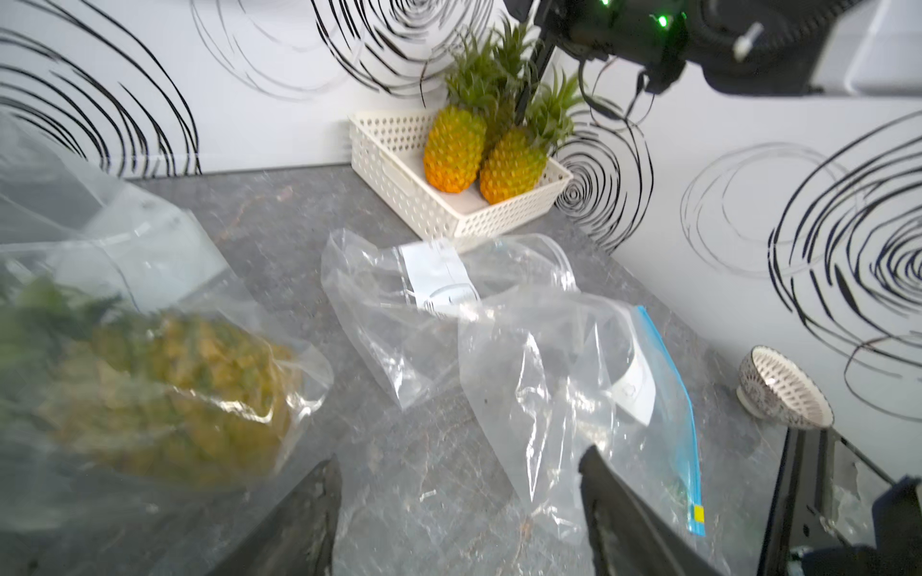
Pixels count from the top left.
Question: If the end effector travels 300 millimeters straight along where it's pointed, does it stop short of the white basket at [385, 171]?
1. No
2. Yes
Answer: 2

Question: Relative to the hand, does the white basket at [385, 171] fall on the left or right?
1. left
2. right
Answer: 1

